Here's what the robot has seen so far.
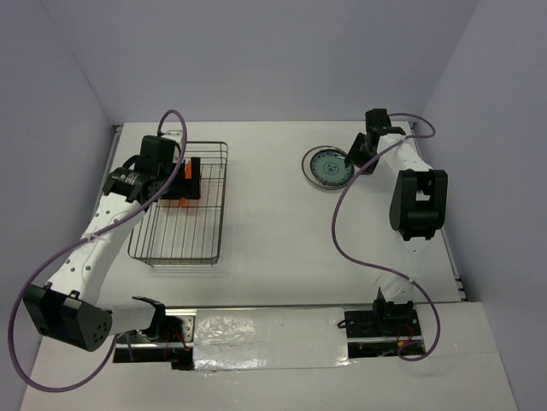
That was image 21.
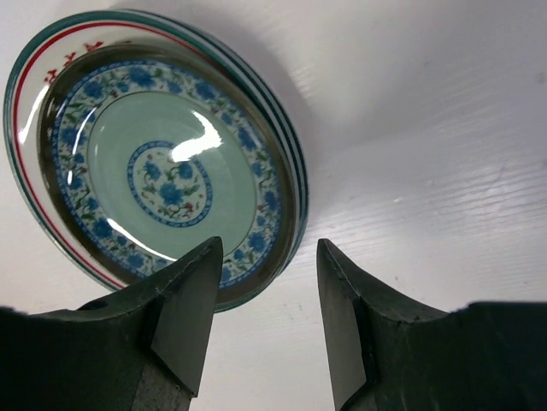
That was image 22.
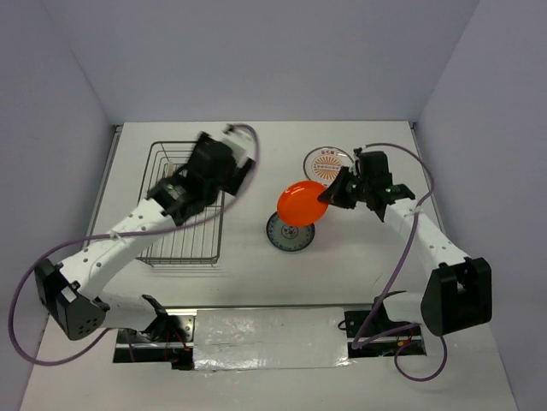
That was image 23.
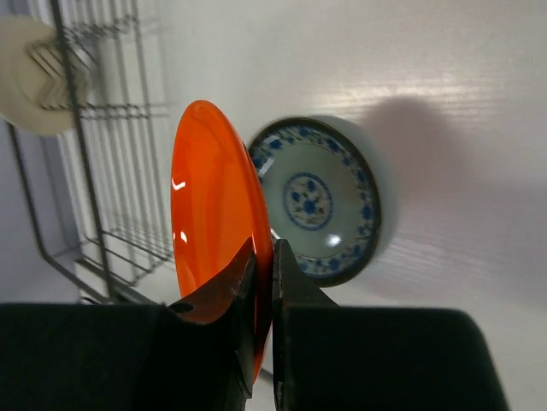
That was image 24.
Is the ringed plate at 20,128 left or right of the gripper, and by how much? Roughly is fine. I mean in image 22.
6 inches left

